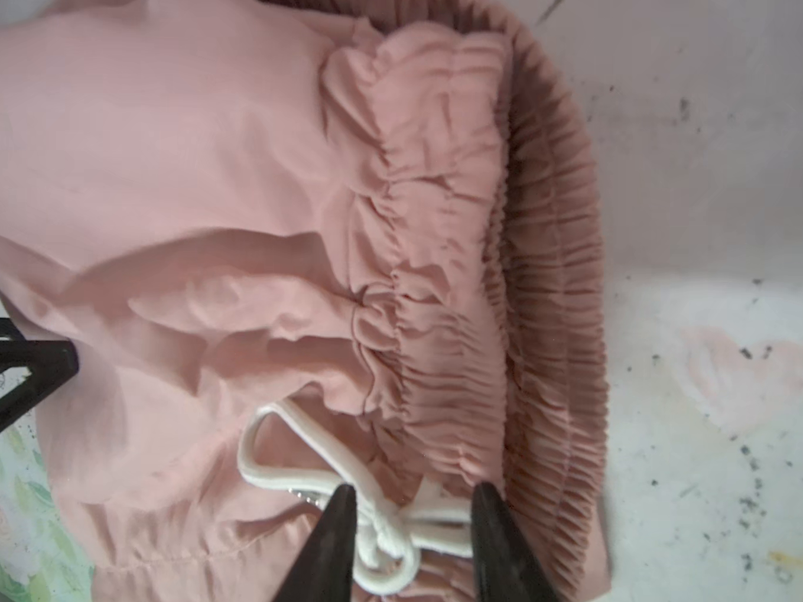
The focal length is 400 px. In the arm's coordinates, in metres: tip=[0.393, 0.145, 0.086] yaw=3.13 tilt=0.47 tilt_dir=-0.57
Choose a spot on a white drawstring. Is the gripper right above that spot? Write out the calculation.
White drawstring: at (430, 523)
Going straight down, the gripper lands at: (439, 451)
Offset right in the picture ≈ 0.000 m
Offset up in the picture ≈ -0.016 m
Picture right, in the arm's axes = (cos(yaw), sin(yaw)) = (cos(3.13), sin(3.13)) = (-1.000, 0.012)
Picture up, in the arm's axes = (-sin(yaw), cos(yaw)) = (-0.012, -1.000)
Move = offset right * picture right + offset up * picture up = 0.000 * (-1.000, 0.012) + (-0.016) * (-0.012, -1.000) = (0.000, 0.016) m
Target = tip + move = (0.393, 0.145) + (0.000, 0.016) = (0.393, 0.161) m
Length of the move = sqrt(0.000^2 + 0.016^2) = 0.016 m
Lined up (within 0.02 m)? 0.016 < 0.02, so yes
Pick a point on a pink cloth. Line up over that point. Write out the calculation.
Pink cloth: at (256, 193)
Going straight down, the gripper lands at: (439, 451)
Offset right in the picture ≈ -0.049 m
Offset up in the picture ≈ 0.067 m
Picture right, in the arm's axes = (cos(yaw), sin(yaw)) = (cos(3.13), sin(3.13)) = (-1.000, 0.012)
Picture up, in the arm's axes = (-sin(yaw), cos(yaw)) = (-0.012, -1.000)
Move = offset right * picture right + offset up * picture up = -0.049 * (-1.000, 0.012) + 0.067 * (-0.012, -1.000) = (0.048, -0.068) m
Target = tip + move = (0.393, 0.145) + (0.048, -0.068) = (0.441, 0.077) m
Length of the move = sqrt(0.048^2 + (-0.068)^2) = 0.083 m
Lined up already (within 0.02 m)? 0.083 >= 0.02, so no
